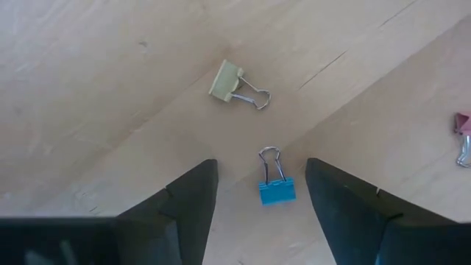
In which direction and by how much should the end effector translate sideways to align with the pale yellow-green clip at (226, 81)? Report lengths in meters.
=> 0.014 meters to the left.
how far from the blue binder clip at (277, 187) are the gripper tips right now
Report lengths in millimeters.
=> 14 millimeters.
